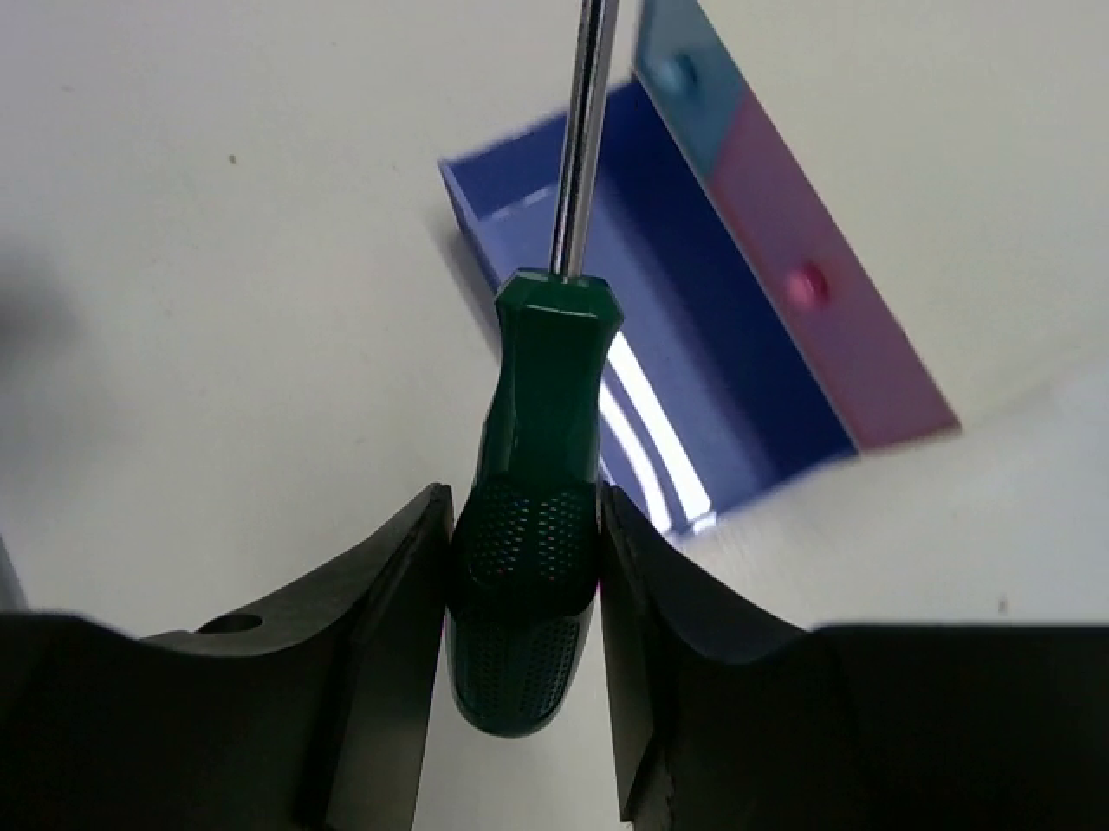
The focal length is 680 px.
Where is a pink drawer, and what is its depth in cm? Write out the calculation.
Pixel: (860, 355)
Edges: (726, 138), (910, 438)
Size in the image = √((910 − 726)² + (438 − 138)²) = 352 px
Actual size ≈ 14.6 cm
Distance from the camera = focal length × actual size / size in the image = 680 × 14.6 / 352 = 28.2 cm
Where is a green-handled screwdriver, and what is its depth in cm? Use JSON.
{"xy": [525, 554], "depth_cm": 12.5}
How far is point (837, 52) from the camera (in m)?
0.256
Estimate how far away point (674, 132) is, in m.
0.330
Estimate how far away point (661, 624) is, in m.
0.076
